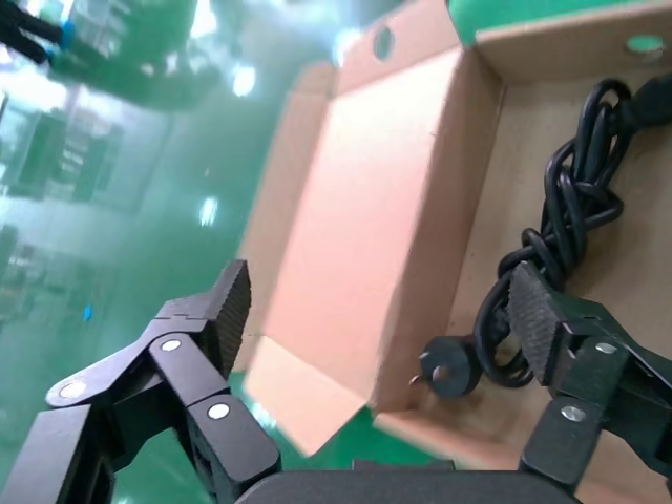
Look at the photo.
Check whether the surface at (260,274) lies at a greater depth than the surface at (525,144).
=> yes
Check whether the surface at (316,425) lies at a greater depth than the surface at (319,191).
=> no
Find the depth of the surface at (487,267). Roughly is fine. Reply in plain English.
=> The photo places the surface at (487,267) at a depth of 12 in.
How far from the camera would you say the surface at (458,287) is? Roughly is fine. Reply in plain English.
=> The camera is separated from the surface at (458,287) by 12 in.
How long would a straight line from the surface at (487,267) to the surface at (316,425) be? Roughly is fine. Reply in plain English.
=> The distance from the surface at (487,267) to the surface at (316,425) is 6 in.
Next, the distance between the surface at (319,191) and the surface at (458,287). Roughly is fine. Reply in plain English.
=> Taking depth into account, the surface at (319,191) and the surface at (458,287) are 6 in apart.
